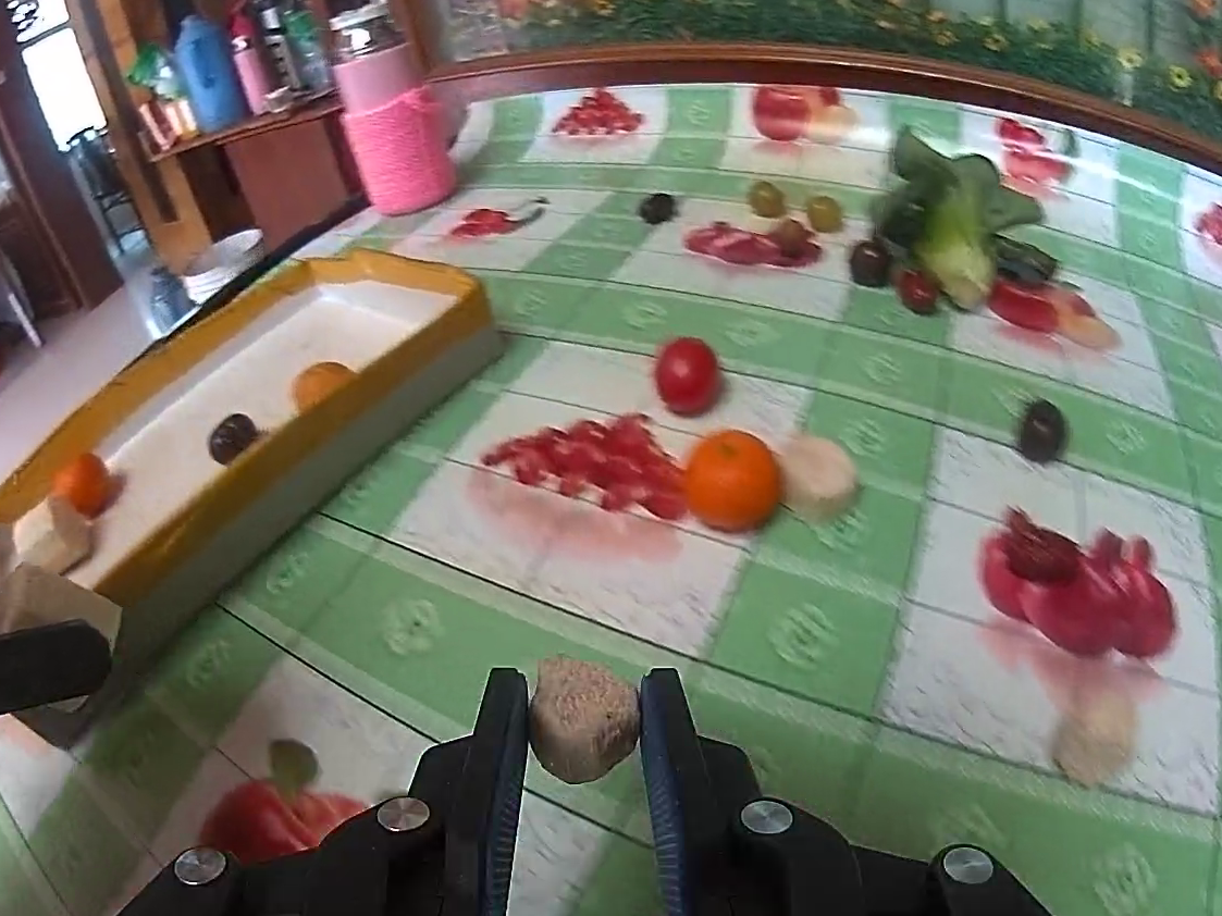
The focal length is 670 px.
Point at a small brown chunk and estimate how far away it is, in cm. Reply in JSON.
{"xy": [582, 732], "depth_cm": 11.2}
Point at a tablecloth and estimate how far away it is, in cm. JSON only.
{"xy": [906, 824], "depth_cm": 15.4}
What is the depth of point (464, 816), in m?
0.078
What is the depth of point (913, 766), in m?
0.164
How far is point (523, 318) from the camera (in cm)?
35.3
